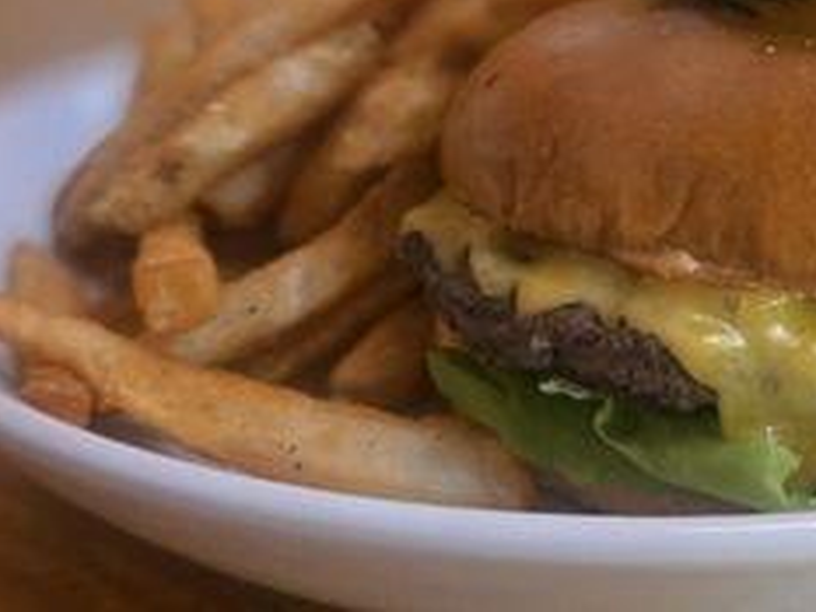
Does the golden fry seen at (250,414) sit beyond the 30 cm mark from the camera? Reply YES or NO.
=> YES
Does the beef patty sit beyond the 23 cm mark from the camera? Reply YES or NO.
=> YES
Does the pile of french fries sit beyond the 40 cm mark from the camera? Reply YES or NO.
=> YES
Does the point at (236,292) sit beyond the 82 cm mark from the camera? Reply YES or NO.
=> NO
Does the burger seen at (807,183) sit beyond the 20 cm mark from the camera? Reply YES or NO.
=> YES
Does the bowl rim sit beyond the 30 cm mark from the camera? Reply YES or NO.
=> YES
